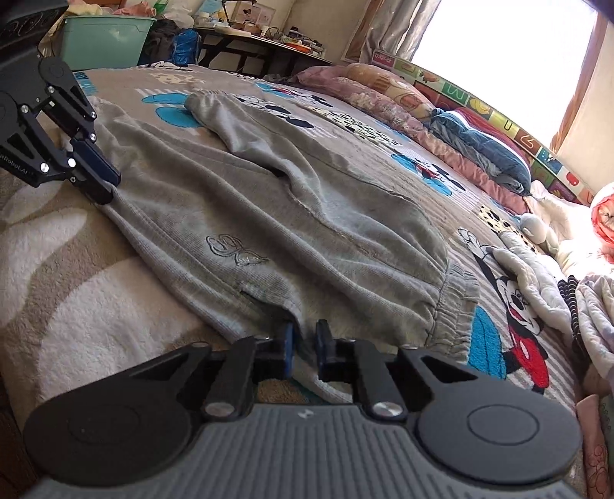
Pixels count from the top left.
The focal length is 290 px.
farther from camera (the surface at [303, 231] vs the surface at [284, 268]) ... The surface at [303, 231]
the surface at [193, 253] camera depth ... 16.6 cm
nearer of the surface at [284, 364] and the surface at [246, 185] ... The surface at [284, 364]
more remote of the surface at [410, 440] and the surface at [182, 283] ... The surface at [182, 283]
